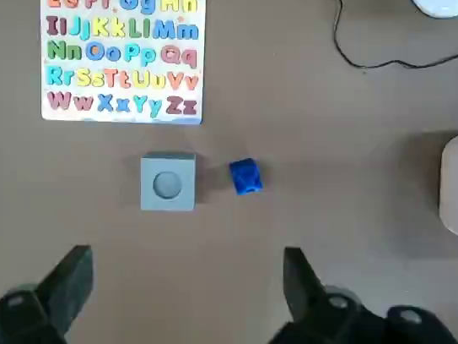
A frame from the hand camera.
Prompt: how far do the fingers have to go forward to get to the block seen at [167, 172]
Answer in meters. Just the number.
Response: 0.403

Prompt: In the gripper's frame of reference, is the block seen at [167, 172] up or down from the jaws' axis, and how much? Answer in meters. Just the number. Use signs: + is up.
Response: -0.047

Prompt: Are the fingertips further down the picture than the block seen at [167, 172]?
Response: yes

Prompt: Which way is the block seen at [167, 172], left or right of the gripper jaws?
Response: left

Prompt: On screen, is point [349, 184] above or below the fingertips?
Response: above

